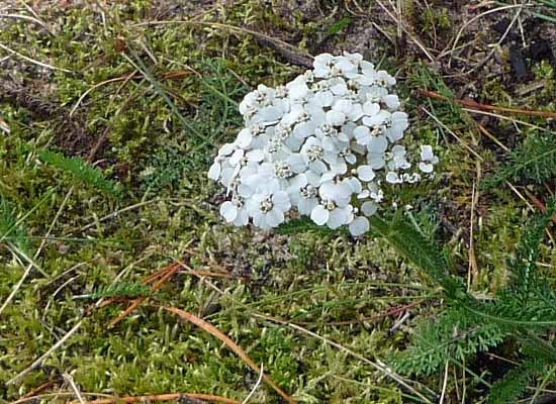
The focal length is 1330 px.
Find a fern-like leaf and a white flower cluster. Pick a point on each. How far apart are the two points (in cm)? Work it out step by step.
Fern-like leaf: at (419, 253), depth ≈ 44.2 cm
White flower cluster: at (317, 148), depth ≈ 42.4 cm
Difference across the image ≈ 4.8 cm
Depth difference = 44.2 - 42.4 = 1.8 cm
Total distance = √(difference across the image² + depth difference²) = √(4.8² + 1.8²) = 5.1 cm
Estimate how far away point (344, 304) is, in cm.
52.3
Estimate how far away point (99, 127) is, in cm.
60.9
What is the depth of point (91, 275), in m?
0.555
